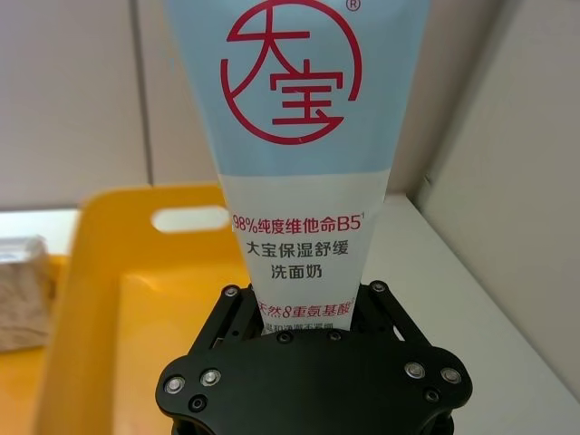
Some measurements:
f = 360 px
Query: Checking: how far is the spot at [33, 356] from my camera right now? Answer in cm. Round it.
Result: Around 29 cm.
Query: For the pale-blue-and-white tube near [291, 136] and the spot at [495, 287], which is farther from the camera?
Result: Farther: the spot at [495, 287]
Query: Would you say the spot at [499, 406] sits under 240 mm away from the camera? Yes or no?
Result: No
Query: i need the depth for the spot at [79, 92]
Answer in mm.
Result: It's roughly 344 mm from the lens.
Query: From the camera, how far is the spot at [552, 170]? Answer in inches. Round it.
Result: Approximately 15 in.
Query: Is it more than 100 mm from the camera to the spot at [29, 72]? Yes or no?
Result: Yes
